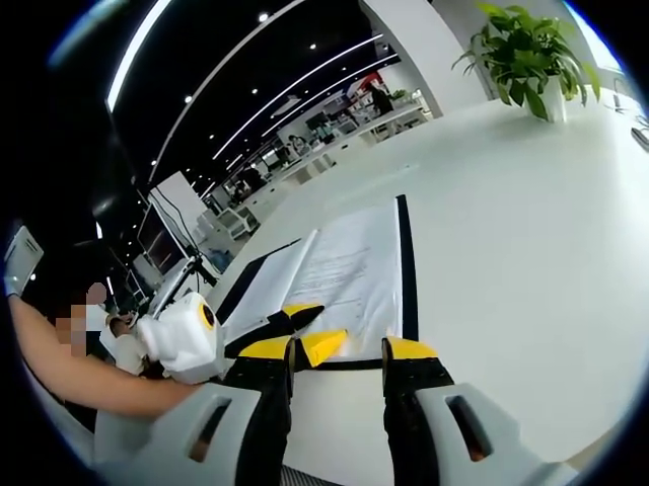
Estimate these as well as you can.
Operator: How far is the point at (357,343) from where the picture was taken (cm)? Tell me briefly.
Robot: Looks like 18.7 centimetres.
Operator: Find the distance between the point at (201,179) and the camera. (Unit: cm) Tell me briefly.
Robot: 458.4 centimetres, roughly.
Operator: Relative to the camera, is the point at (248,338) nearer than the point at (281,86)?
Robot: Yep.
